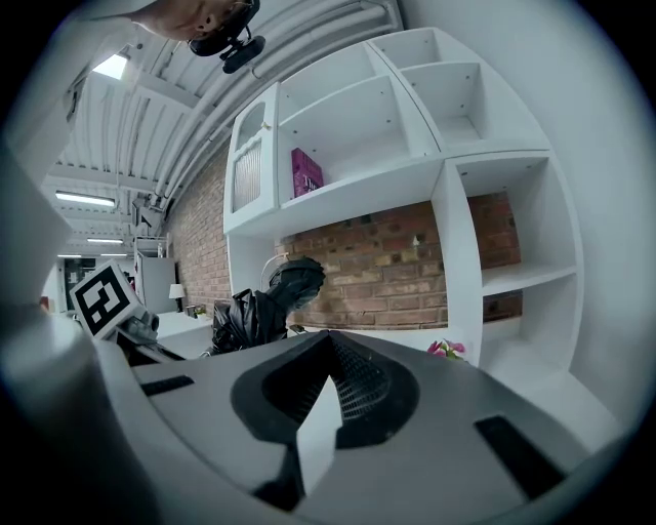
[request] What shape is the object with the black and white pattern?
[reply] It is shaped like a cube.
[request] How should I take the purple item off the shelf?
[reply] Grip it firmly by its sides and lift it straight out, keeping clear of the open cabinet door.
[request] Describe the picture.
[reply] A fisheye view shows white shelves with a purple box against a brick wall, a black bag-like item, a cube with a black and white pattern, and a grey surface with a dark opening in front.
[request] Could you estimate how far the point at column 299, row 127 is from the camera in millimeters? Digits only.
[reply] 448
